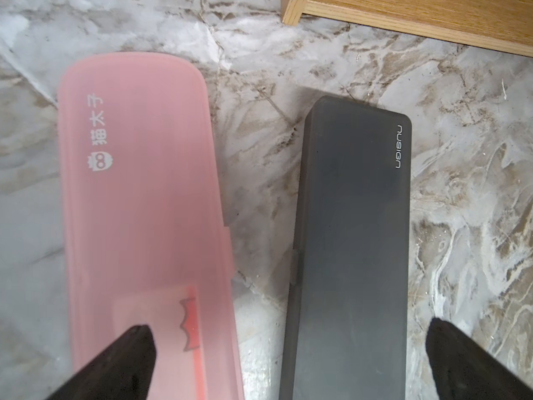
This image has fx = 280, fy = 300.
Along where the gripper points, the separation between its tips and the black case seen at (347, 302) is 5.0 centimeters.
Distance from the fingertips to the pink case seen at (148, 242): 8.8 centimeters.
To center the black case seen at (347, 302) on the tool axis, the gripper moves 3.2 centimeters right and 4.3 centimeters down.
